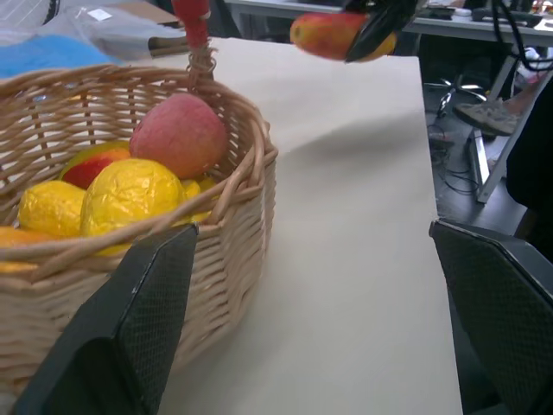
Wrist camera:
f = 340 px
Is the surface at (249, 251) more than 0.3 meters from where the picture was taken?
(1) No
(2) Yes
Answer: (1)
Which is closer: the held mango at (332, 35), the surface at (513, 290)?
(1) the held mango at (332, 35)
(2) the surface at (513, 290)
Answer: (2)
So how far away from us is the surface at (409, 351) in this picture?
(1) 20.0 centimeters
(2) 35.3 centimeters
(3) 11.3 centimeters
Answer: (1)
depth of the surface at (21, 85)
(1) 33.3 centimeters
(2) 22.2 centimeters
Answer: (2)
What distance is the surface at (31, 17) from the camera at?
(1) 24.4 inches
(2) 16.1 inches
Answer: (1)
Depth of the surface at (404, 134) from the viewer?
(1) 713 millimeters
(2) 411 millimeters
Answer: (2)
